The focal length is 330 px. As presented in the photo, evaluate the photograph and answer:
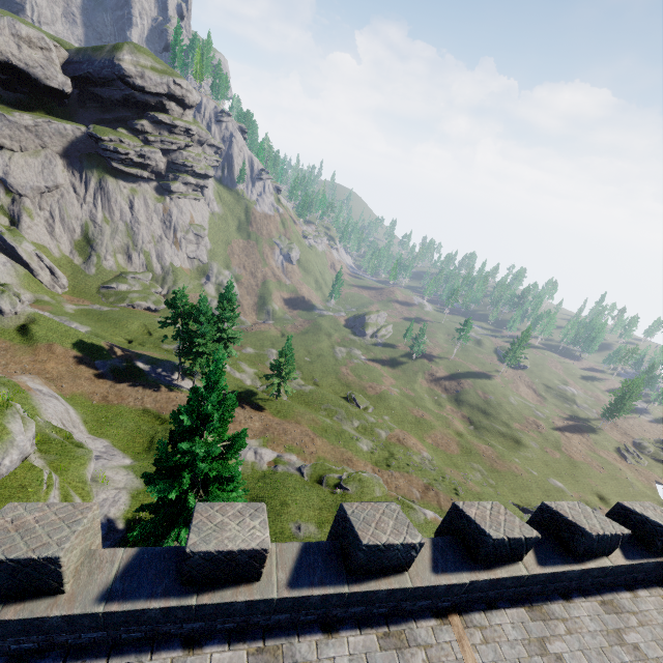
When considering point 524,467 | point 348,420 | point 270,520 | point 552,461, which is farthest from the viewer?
point 552,461

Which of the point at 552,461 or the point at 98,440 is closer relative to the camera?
the point at 98,440

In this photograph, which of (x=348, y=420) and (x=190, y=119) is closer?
(x=348, y=420)

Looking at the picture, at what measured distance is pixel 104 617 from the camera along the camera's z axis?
16.9 feet

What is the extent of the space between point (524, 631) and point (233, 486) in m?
11.9

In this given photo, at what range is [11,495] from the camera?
16.1m

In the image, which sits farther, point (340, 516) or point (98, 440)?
point (98, 440)

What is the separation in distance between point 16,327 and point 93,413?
538 inches

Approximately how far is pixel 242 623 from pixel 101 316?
203 ft

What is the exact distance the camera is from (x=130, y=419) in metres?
33.6

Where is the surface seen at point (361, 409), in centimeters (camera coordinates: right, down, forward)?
(493, 1307, 5541)

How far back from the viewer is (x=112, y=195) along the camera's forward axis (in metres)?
67.3

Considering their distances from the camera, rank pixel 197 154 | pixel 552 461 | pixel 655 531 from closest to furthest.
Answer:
pixel 655 531 < pixel 552 461 < pixel 197 154

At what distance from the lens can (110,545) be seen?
18.4 meters

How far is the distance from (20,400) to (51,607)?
25059 mm

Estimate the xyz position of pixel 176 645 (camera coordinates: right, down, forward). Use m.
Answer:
(-2.67, 5.43, 5.72)

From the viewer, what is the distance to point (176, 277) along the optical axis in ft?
243

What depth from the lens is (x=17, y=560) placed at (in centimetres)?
462

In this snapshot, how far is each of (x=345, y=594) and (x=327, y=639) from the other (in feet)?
3.45

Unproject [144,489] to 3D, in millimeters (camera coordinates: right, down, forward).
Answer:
(-13194, 11147, 23391)

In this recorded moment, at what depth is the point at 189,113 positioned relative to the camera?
247 ft

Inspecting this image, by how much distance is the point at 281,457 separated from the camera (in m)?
34.3

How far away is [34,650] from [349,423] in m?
46.6
